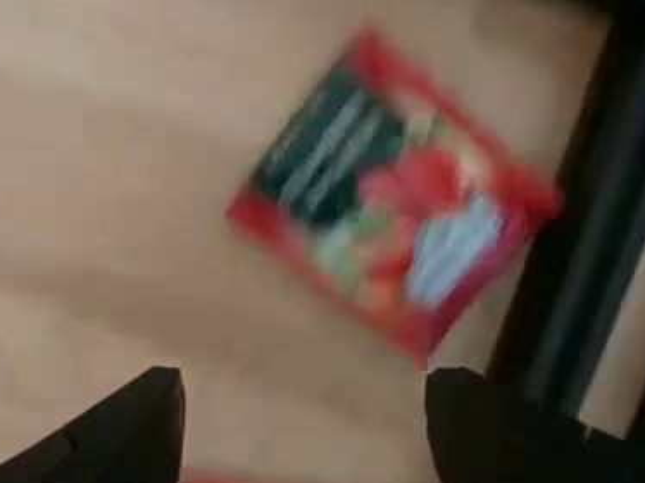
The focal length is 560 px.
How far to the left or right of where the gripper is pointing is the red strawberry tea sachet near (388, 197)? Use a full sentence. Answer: Lining my fingers up with the red strawberry tea sachet near (388, 197) takes a sideways move of 0.031 m right.
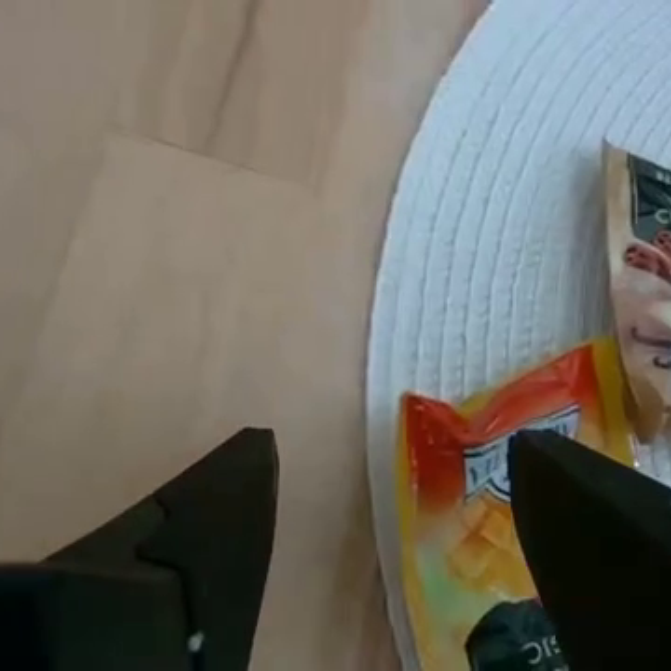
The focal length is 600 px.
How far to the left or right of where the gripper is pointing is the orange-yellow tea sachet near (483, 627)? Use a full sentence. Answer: Lining my fingers up with the orange-yellow tea sachet near (483, 627) takes a sideways move of 0.018 m right.
